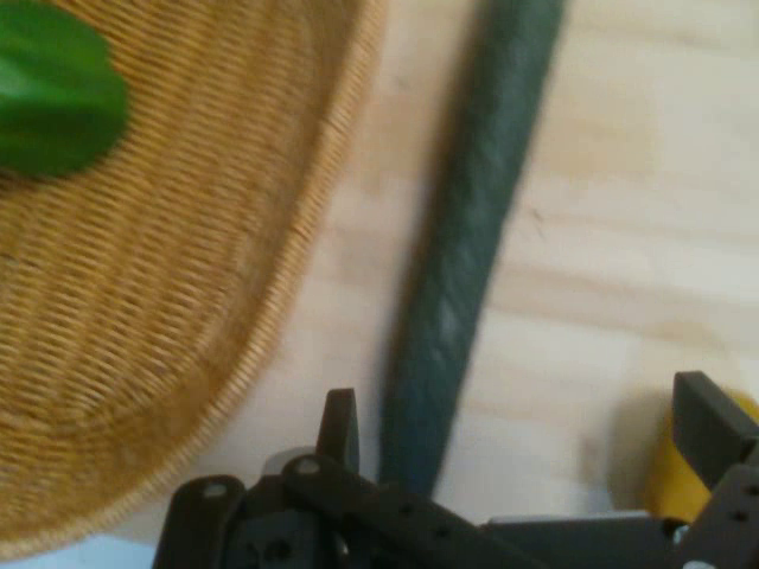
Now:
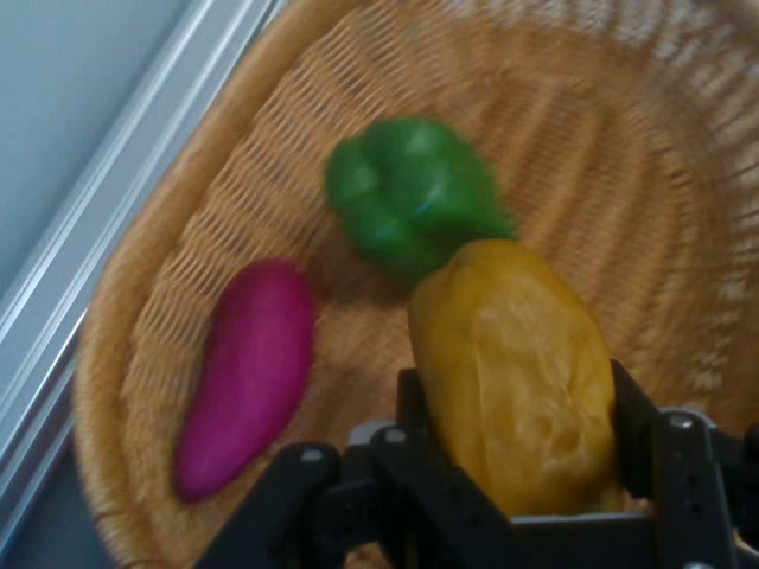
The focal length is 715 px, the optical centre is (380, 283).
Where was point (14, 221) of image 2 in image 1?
out of view
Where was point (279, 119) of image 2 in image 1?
out of view
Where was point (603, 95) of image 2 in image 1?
out of view
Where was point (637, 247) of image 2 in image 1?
[247, 93]
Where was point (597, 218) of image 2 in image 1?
[209, 69]
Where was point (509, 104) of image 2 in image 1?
out of view
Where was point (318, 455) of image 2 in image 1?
on the gripper
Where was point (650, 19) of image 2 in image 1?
out of view
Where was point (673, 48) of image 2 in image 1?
out of view
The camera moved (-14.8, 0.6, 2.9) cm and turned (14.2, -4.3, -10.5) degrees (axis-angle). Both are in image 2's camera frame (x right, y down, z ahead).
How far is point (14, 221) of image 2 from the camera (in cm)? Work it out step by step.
Match in image 1: out of view, so can't triangulate
Estimated depth ≈ 39.6 cm
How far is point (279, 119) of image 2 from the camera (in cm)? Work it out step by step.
Match in image 1: out of view, so can't triangulate
Estimated depth ≈ 36.9 cm
